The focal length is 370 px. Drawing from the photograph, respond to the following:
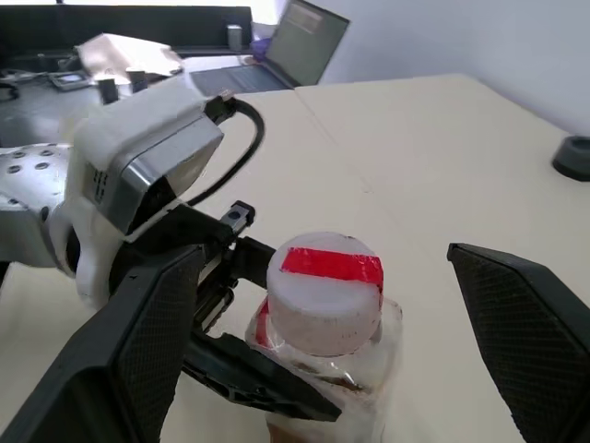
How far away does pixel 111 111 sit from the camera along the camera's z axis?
4.36 inches

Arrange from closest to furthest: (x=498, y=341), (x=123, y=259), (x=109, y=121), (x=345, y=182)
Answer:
(x=498, y=341) < (x=109, y=121) < (x=123, y=259) < (x=345, y=182)

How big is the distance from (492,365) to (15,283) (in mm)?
385

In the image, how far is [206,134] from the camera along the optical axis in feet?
0.41

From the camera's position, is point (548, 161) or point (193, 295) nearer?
point (193, 295)

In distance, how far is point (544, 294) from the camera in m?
0.07

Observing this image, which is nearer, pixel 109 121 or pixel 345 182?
pixel 109 121

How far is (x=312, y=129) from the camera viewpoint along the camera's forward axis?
56.3cm

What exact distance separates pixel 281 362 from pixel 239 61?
43.92 inches

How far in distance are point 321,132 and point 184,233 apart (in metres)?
0.43

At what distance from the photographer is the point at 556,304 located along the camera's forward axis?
0.215 ft

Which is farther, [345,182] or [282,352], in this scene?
[345,182]

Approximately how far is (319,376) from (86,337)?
0.258 feet

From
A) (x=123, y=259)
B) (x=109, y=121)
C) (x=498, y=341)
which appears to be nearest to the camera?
(x=498, y=341)

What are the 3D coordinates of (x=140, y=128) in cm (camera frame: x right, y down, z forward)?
(-4.6, -2.9, 11.1)

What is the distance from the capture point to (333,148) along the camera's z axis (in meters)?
0.52

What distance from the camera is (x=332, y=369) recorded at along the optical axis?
0.12m

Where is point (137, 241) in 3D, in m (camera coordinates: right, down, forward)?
(-0.069, 0.009, 0.163)

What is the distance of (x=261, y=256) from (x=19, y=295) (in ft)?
0.88

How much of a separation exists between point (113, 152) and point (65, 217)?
0.08m

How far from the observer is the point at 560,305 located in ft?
0.21

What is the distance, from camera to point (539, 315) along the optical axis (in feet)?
0.22

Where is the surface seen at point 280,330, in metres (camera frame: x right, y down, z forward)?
(-0.003, 0.034, 0.113)
